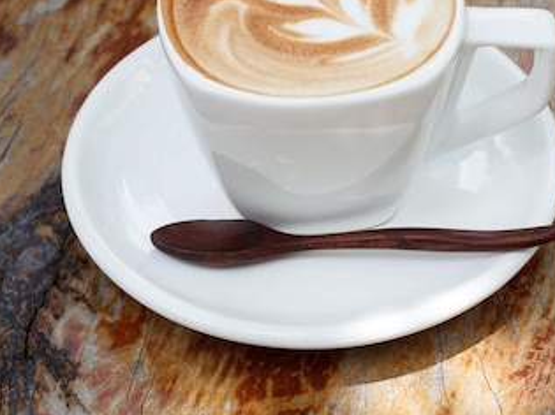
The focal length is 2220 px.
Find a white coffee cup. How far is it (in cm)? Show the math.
Position in the image: (333, 58)
Endpoints: (161, 30), (548, 97)
Size in the image = √((548 − 161)² + (97 − 30)²) = 393 px
True size ≈ 11.3 cm
Distance = focal length × true size / size in the image = 2220 × 11.3 / 393 = 63.8 cm
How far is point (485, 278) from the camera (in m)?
0.63
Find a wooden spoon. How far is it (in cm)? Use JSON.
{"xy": [277, 245], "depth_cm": 64.5}
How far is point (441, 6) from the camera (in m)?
0.64
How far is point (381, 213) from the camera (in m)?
0.66
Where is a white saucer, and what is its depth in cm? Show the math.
Position in the image: (298, 289)
Endpoints: (66, 201), (548, 250)
Size in the image = √((548 − 66)² + (250 − 201)²) = 484 px
True size ≈ 14.3 cm
Distance = focal length × true size / size in the image = 2220 × 14.3 / 484 = 65.6 cm
